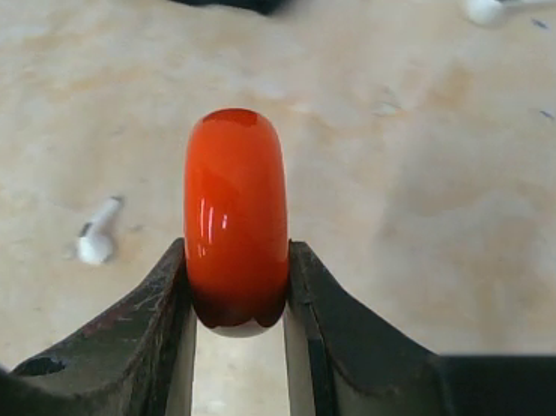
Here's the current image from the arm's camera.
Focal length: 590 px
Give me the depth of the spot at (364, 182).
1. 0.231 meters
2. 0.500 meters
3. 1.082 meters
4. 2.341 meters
1.
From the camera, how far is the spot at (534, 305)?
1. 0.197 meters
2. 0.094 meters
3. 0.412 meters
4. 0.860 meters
1.
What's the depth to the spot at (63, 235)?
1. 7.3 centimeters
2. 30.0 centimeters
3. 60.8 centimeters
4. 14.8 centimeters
2.
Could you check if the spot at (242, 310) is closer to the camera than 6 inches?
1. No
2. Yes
2.
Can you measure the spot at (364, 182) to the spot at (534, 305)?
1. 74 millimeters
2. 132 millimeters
1.
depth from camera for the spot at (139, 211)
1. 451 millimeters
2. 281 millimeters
2.
